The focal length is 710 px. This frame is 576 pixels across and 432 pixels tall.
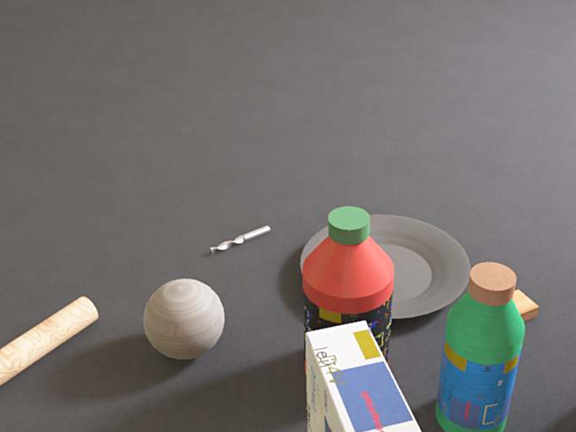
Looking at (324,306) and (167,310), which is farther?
(167,310)

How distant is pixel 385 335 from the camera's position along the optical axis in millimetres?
547

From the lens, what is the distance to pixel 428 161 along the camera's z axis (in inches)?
34.36

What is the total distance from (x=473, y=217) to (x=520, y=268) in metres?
0.095

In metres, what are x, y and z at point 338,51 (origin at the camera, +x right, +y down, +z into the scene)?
(0.084, -0.274, 1.186)

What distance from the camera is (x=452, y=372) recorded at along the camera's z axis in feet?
1.642

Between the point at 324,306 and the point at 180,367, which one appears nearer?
the point at 324,306

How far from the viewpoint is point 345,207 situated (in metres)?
0.520

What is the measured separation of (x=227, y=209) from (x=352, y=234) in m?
0.319

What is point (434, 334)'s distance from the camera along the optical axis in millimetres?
622

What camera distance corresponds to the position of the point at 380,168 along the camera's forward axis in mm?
863

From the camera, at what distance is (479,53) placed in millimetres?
1159

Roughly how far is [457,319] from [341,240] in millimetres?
96

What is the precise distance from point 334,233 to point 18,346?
0.285 meters

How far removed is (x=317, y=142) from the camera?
0.921 metres

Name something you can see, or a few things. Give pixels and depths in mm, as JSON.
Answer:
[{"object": "bottle", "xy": [480, 357], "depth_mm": 477}, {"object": "ball", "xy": [184, 318], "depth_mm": 567}]

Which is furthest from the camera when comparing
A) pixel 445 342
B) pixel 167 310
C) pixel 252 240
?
pixel 252 240

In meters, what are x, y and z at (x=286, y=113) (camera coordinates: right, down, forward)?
(-0.002, -0.144, 0.997)
